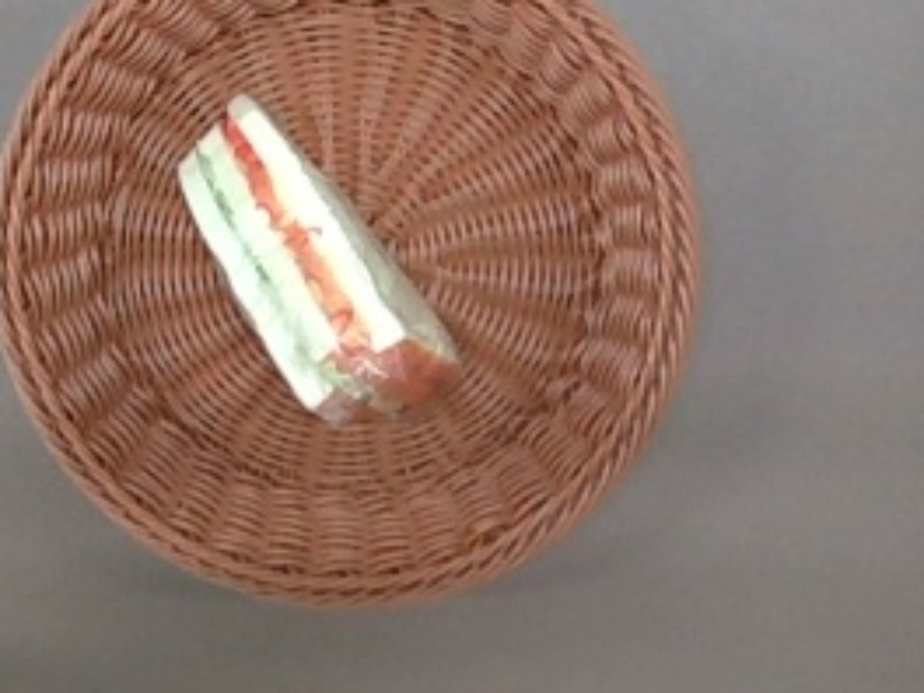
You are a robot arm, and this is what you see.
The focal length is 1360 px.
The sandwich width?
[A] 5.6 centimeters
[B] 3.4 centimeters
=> A
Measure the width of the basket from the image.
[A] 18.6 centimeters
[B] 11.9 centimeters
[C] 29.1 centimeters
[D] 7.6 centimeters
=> C
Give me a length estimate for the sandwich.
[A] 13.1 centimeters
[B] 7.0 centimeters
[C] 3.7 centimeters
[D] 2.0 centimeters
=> A
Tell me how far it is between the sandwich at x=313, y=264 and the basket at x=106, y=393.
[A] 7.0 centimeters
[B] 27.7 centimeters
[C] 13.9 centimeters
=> C
